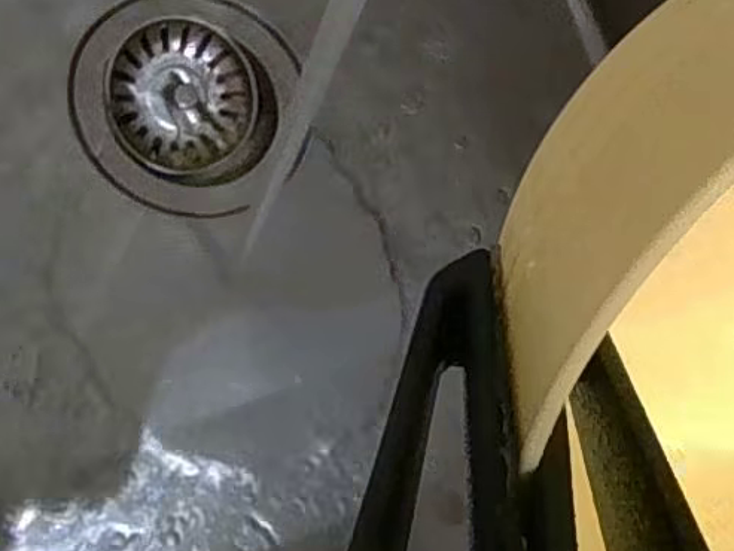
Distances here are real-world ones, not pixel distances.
Input: How much is the distance from the spot at (93, 230) to the spot at (292, 204)?
Output: 9.8 cm
Input: Looking at this photo, what's the depth of the spot at (219, 127)?
Output: 49.7 cm
Input: Say how far the spot at (237, 55) is from the spot at (298, 328).
Output: 14.5 cm
Input: If I'm looking through this camera, how far away is the spot at (298, 328)?
Output: 48.0 cm
Input: Looking at this photo, is the spot at (553, 48) or the spot at (93, 230) farther from where the picture was taken?
Output: the spot at (553, 48)
Input: How far back from the lens is the spot at (237, 55)?
Output: 50.8 cm
